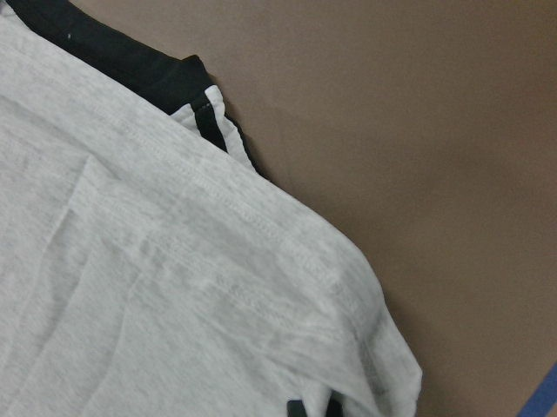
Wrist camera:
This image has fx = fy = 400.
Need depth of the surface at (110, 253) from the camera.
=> Somewhere near 22.6 centimetres.
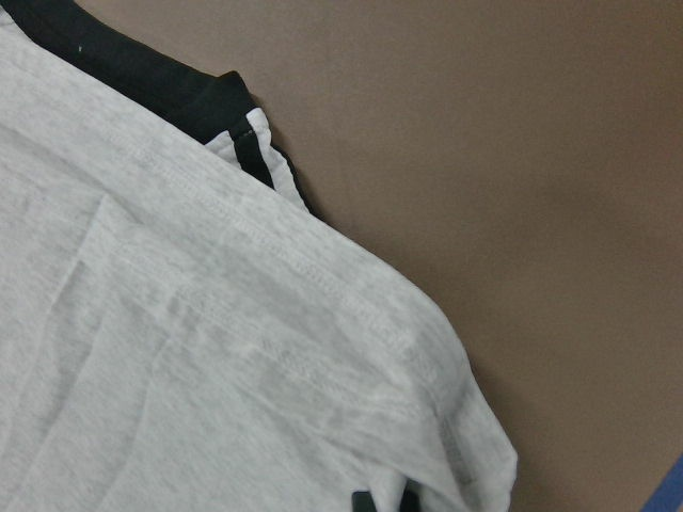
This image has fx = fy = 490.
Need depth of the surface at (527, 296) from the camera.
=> Somewhere near 19.9 centimetres.
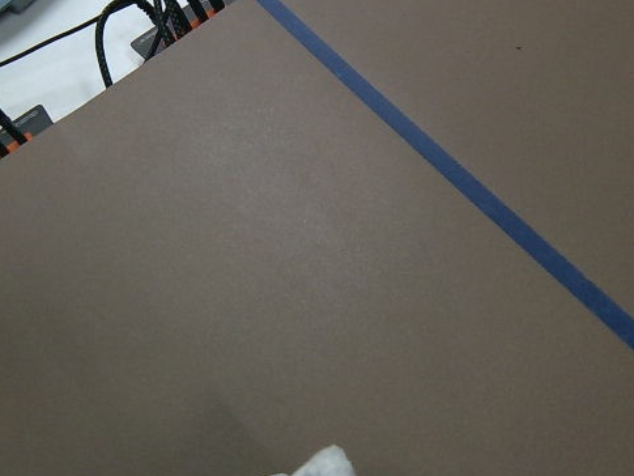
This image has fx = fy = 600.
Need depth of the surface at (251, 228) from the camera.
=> Somewhere near 29.1 centimetres.
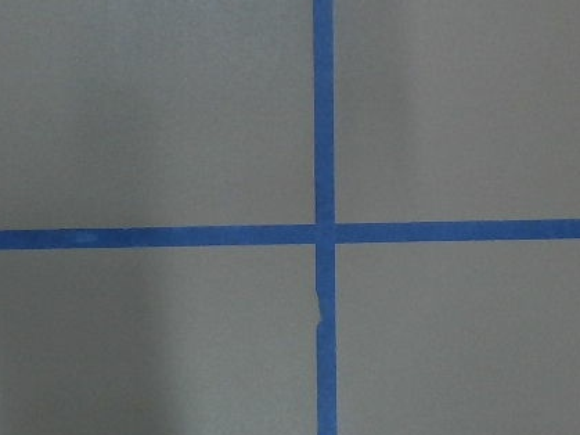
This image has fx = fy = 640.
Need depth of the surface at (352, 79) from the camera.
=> Somewhere near 32.7 centimetres.
